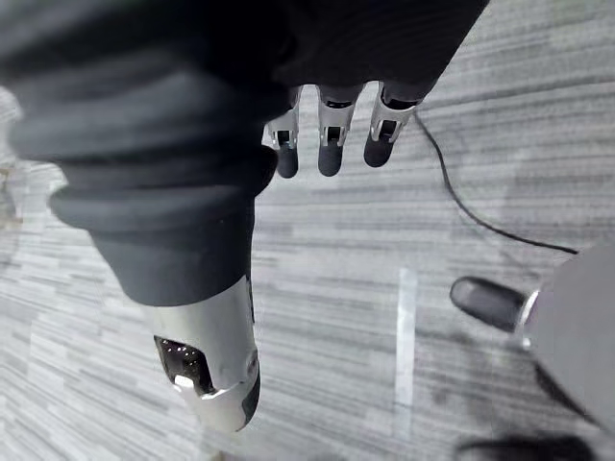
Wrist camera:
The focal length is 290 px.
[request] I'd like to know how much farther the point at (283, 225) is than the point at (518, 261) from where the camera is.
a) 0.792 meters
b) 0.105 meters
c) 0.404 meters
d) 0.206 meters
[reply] d) 0.206 meters
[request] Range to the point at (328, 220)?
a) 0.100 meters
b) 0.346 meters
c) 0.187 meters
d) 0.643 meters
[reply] d) 0.643 meters
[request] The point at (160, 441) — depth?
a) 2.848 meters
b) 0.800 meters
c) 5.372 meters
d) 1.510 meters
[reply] b) 0.800 meters
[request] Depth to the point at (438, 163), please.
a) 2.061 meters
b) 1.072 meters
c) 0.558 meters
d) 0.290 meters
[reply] c) 0.558 meters
